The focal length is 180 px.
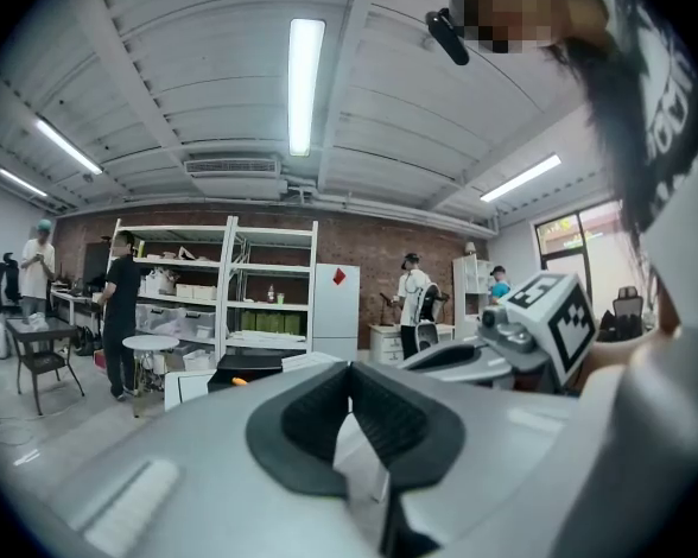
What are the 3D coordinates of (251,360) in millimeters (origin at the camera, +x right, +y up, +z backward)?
(-403, -340, -650)

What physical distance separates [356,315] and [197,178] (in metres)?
2.827

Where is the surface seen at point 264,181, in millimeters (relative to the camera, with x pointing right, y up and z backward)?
(-1115, 1292, -2039)

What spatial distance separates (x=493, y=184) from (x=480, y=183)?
0.788 ft

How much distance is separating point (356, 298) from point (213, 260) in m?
2.200

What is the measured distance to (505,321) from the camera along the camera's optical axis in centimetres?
15.0

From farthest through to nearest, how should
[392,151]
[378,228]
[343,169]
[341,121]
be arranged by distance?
1. [378,228]
2. [343,169]
3. [392,151]
4. [341,121]

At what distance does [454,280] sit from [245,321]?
3545mm

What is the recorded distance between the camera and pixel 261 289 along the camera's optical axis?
2.391m

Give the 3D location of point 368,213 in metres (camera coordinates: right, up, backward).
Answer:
(0.315, 1.051, -2.739)

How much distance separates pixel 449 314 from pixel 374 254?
1.821 m

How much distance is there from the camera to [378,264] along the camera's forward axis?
2.912 m

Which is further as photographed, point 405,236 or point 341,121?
point 405,236

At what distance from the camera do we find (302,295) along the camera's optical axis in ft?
8.213

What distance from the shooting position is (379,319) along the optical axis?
2798 millimetres

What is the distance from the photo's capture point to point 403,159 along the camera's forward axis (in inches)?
80.95

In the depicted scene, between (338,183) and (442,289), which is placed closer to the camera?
(338,183)

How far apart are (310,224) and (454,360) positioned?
9.218ft

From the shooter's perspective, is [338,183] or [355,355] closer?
[355,355]

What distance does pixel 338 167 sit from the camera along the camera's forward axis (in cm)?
226.8

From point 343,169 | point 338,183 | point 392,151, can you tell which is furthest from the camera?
point 338,183

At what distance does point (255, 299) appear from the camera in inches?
92.88

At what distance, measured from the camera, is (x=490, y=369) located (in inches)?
4.45
